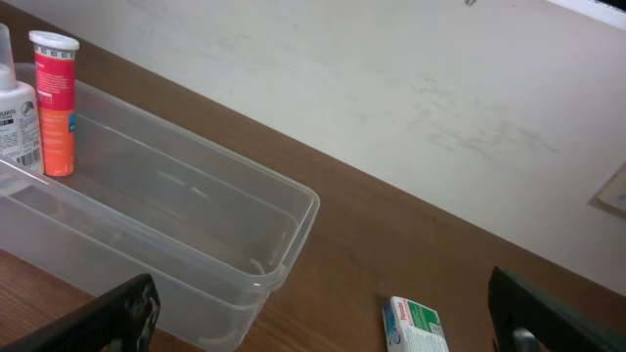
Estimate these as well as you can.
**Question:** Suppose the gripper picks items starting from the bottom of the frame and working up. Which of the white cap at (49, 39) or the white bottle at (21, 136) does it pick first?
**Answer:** The white bottle

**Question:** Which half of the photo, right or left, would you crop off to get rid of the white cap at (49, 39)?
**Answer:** Left

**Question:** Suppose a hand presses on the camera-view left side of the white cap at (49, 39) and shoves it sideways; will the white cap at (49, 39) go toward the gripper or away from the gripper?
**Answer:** Toward the gripper

